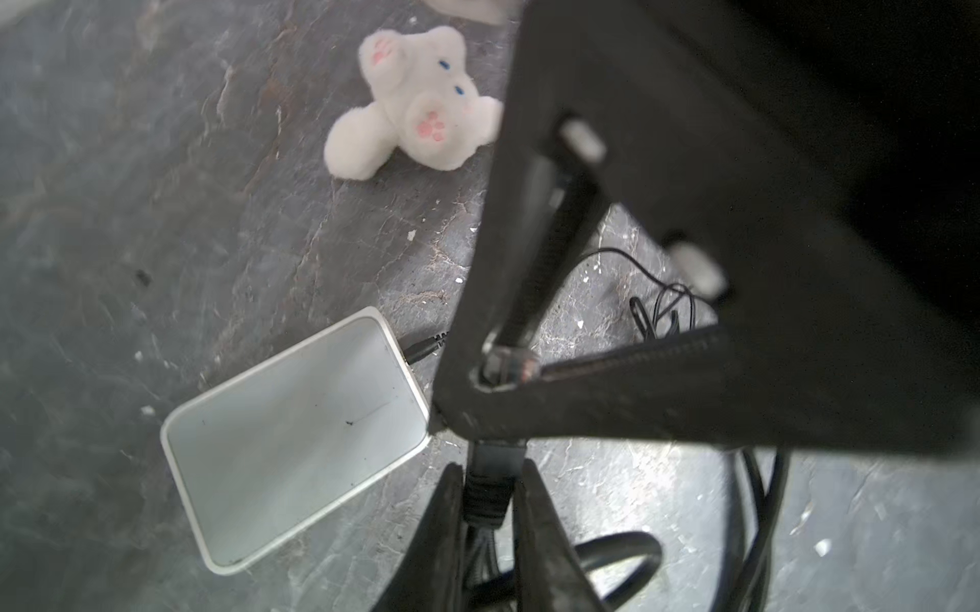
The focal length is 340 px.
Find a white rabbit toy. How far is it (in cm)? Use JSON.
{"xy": [419, 101], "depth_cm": 17.9}
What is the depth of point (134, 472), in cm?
16.2
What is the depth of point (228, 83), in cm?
21.3
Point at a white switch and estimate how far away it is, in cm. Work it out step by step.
Pixel: (296, 440)
Edges: (255, 366), (332, 511)
Apparent size = sqrt((332 - 255)^2 + (511 - 366)^2) = 164 px
Real size: about 7.0 cm
Depth = focal length * real size / apparent size = 340 * 7.0 / 164 = 14.5 cm
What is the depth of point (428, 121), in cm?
17.8
